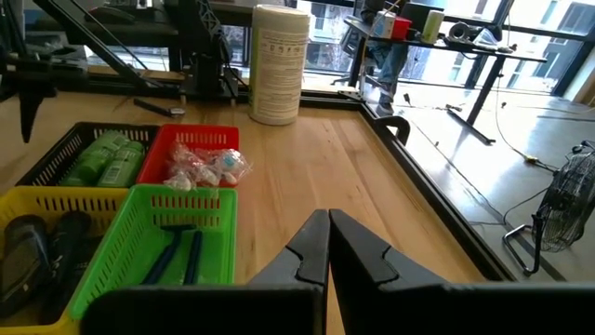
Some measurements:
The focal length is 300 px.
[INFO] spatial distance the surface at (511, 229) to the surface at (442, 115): 6 feet.
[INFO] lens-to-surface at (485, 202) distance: 7 feet.
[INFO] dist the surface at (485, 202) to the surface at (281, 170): 7 feet.
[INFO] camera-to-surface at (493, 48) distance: 8 feet.
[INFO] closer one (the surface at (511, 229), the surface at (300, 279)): The surface at (300, 279).
